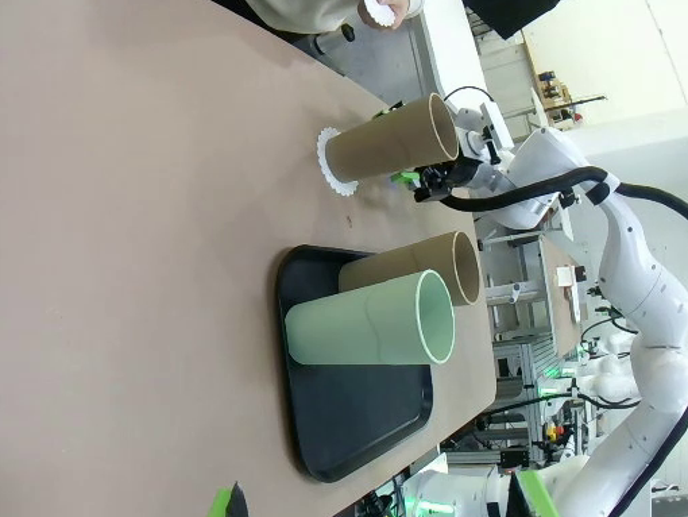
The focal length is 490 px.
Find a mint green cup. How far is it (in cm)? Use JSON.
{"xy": [395, 321], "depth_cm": 42.0}
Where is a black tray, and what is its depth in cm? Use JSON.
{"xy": [351, 412], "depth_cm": 58.4}
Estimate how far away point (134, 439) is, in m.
0.335
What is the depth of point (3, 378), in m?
0.252
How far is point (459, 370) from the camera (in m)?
0.919
